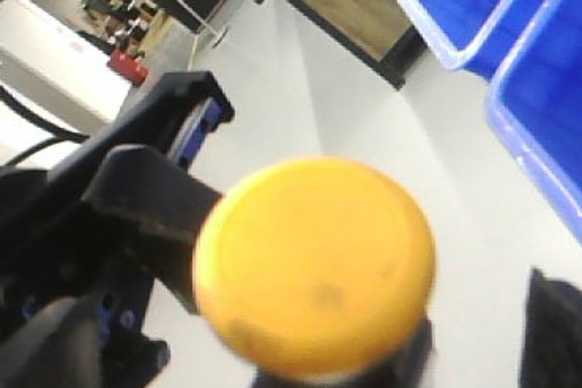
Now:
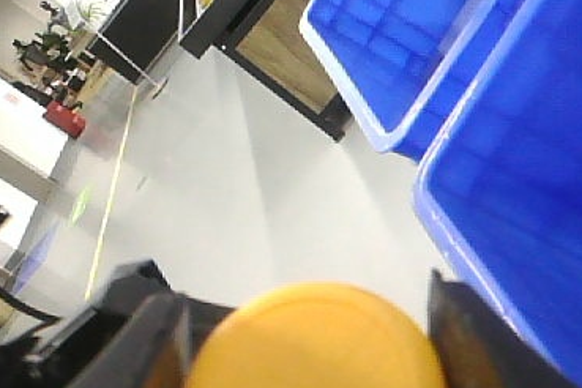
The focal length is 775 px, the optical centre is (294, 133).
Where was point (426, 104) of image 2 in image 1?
[500, 21]
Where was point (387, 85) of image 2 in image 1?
[456, 15]
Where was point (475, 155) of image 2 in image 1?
[551, 67]
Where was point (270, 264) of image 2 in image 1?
hidden
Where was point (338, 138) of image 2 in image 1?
[398, 86]
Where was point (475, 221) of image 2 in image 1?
[549, 133]
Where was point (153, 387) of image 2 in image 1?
on the gripper
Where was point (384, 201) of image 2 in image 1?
[444, 149]
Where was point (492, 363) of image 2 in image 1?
on the gripper
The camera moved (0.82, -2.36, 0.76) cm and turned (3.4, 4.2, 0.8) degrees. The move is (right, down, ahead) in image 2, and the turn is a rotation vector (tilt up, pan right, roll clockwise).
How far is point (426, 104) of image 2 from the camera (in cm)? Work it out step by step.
Match in image 1: (500, 21)
Lens distortion: small
With the camera's turn undone = (500, 21) rotated by (-3.4, -4.2, -0.8) degrees = (438, 67)
Disparity in y = 67 - 104 = -37 px
Pixels from centre = 67 - 133 = -66 px
Depth = (focal length · move down - pixels from centre · move ahead) / disparity = (775 · (-2.36) - (-66) · 0.76) / (-37) = (-1829 - (-50.16)) / (-37) = -1778.84 / (-37) = 48.1 cm
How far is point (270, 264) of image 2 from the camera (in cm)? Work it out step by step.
Match in image 1: hidden, so can't triangulate
Estimated depth ≈ 278.4 cm
